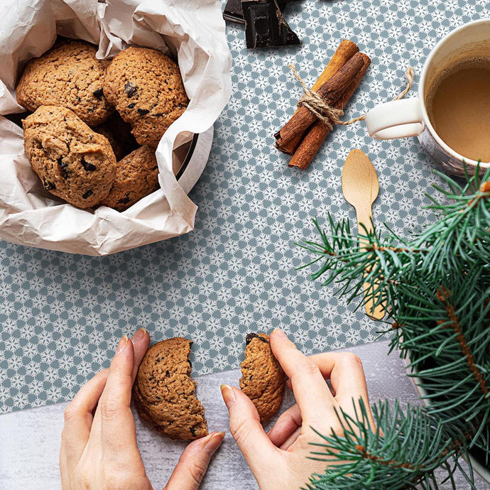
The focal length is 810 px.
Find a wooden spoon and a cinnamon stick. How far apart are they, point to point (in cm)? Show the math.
Wooden spoon: at (362, 202), depth: about 50.9 cm
Cinnamon stick: at (322, 128), depth: about 51.0 cm
Difference in the image plane: about 5.3 cm
Depth difference = 51.0 - 50.9 = 0.1 cm
Total distance = sqrt(difference in the image plane^2 + depth difference^2) = sqrt(5.3^2 + 0.1^2) = 5.3 cm
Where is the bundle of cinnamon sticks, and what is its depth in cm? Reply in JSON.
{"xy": [332, 96], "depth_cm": 50.2}
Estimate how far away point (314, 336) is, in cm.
51.0
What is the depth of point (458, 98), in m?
0.48
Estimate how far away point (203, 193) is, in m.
0.52
